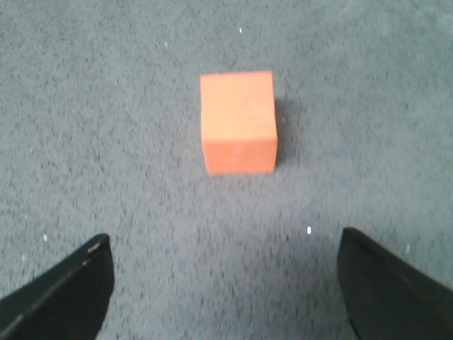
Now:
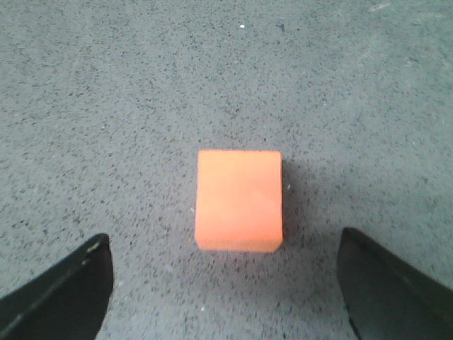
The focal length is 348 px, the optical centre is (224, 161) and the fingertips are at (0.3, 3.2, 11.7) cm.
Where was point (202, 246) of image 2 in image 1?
[209, 166]
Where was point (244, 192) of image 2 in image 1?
[242, 104]
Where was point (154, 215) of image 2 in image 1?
[165, 149]
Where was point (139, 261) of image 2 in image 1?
[155, 188]
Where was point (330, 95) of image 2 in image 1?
[316, 44]
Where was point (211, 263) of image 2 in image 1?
[219, 185]
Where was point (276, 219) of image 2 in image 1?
[271, 123]
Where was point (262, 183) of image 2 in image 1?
[257, 97]
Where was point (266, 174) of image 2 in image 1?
[260, 90]
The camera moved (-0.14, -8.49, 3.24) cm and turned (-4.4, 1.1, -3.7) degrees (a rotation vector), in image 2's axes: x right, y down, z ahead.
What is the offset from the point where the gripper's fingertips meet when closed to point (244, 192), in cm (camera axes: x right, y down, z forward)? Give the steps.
In image 1: (242, 104)
Lens distortion: small
Without the rotation = (242, 104) rotated by (4.4, -1.1, 3.7) degrees = (240, 77)
Shift in y = 77 − 192 = -115 px
Pixels from centre = 77 − 161 = -84 px
Depth = (focal length × move down − pixels from centre × move ahead) / shift = (348 × (-8.49) − (-84) × 3.24) / (-115) = (-2954.52 − (-272.16)) / (-115) = -2682.36 / (-115) = 23.3 cm
Right of the camera = (x − centre x) × depth / focal length = (244 − 224) × 23.3 / 348 = 1.3 cm
Down from the camera = (y − centre y) × depth / focal length = (192 − 161) × 23.3 / 348 = 2.1 cm
Offset = (right, down, depth) − fingertips = (1.3, 2.1, 23.3) − (0.3, 3.2, 11.7) = (1.0, -1.1, 11.6) cm
Would the fingertips close on that exact spot? no
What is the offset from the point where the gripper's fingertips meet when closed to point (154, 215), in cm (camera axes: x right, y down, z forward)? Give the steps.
In image 1: (165, 149)
Lens distortion: small
Without the rotation = (165, 149) rotated by (4.4, -1.1, 3.7) degrees = (160, 118)
Shift in y = 118 − 215 = -97 px
Pixels from centre = 118 − 161 = -43 px
Depth = (focal length × move down − pixels from centre × move ahead) / shift = (348 × (-8.49) − (-43) × 3.24) / (-97) = (-2954.52 − (-139.32)) / (-97) = -2815.2 / (-97) = 29.0 cm
Right of the camera = (x − centre x) × depth / focal length = (154 − 224) × 29.0 / 348 = -5.8 cm
Down from the camera = (y − centre y) × depth / focal length = (215 − 161) × 29.0 / 348 = 4.5 cm
Offset = (right, down, depth) − fingertips = (-5.8, 4.5, 29.0) − (0.3, 3.2, 11.7) = (-6.1, 1.3, 17.3) cm
Would the fingertips close on that exact spot? no
